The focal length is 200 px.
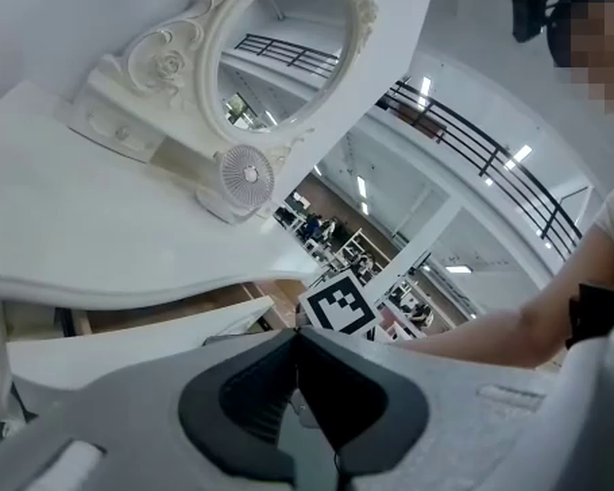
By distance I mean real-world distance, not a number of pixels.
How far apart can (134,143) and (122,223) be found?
207 millimetres

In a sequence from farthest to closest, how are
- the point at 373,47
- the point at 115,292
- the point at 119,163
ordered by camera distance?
1. the point at 373,47
2. the point at 119,163
3. the point at 115,292

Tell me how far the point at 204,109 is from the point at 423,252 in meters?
2.690

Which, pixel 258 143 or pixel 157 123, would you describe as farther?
pixel 258 143

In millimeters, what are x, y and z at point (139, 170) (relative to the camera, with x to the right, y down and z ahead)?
(-313, -136, 300)

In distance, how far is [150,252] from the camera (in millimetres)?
200

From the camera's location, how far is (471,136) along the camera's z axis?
2492 mm

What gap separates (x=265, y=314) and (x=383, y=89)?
1.290 meters

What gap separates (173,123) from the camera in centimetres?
38.9

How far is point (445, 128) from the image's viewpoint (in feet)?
8.481

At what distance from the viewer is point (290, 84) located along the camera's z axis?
134.90 inches

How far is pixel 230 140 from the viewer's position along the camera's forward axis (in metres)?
0.550

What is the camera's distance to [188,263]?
24.5 centimetres

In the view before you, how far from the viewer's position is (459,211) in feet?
7.732

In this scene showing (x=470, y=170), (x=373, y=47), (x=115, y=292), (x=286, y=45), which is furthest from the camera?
(x=286, y=45)

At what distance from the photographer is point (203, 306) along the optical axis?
1.264 feet

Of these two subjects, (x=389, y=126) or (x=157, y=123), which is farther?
(x=389, y=126)

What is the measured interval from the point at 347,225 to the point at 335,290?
504.8 cm

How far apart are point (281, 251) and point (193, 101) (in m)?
0.488

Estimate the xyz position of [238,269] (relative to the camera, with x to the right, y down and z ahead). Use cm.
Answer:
(-11.8, 4.2, 34.0)

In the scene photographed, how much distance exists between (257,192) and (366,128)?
3.042 metres

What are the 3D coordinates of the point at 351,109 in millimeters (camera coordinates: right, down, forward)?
(226, -668, 877)

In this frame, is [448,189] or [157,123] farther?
[448,189]
